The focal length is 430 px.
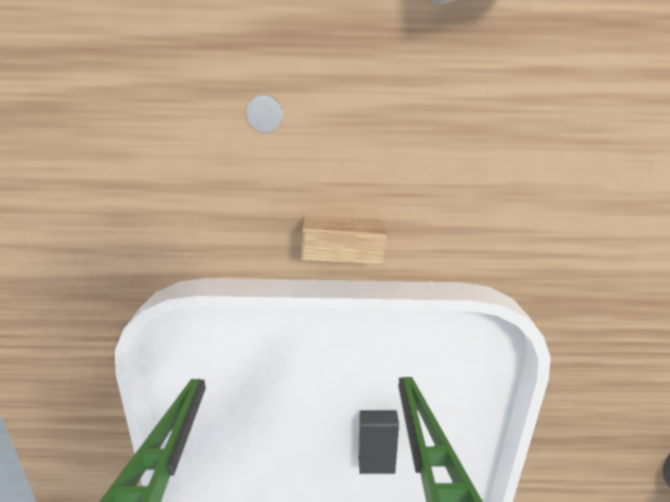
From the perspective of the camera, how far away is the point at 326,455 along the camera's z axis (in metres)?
0.336

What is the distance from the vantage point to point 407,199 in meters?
0.252

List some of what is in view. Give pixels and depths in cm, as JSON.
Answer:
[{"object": "block", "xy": [343, 240], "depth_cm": 23.8}, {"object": "tray", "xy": [322, 381], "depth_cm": 30.5}, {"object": "coin", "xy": [264, 113], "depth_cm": 23.0}]

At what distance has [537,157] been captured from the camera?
0.796 feet

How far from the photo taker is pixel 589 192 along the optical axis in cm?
25.1

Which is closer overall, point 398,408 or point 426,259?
point 426,259

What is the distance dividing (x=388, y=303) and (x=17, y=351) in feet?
0.836

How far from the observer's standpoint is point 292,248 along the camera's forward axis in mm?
265

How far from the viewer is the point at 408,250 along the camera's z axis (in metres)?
0.266

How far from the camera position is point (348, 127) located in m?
0.235

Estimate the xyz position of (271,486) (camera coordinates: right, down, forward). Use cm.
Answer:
(-5.1, 19.1, 35.0)

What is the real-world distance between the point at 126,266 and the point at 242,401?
12.5 centimetres

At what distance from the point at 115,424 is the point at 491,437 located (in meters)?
0.283

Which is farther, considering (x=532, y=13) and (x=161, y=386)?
(x=161, y=386)

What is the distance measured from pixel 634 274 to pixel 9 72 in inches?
14.78

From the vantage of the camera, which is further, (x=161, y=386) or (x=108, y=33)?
(x=161, y=386)

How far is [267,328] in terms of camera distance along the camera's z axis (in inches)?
11.26

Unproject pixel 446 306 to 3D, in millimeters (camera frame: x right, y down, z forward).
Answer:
(66, 33, 257)
